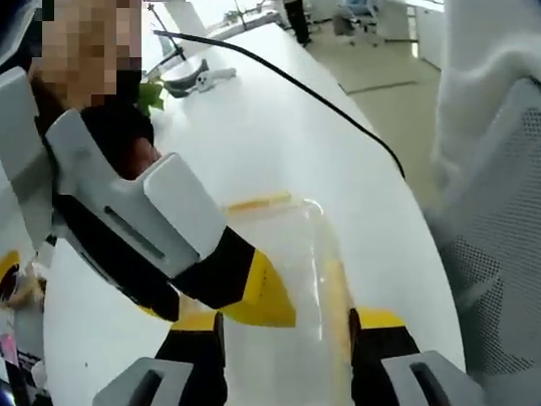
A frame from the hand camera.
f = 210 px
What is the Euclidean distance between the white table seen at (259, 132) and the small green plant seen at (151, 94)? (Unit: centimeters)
36.8 cm.
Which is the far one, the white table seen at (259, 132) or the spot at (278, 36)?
The spot at (278, 36).
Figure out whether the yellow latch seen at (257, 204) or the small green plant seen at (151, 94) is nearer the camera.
The yellow latch.
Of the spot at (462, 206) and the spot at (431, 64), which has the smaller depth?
The spot at (462, 206).
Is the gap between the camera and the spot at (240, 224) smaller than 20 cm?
Nope.
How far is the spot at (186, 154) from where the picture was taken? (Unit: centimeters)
39.6 cm.
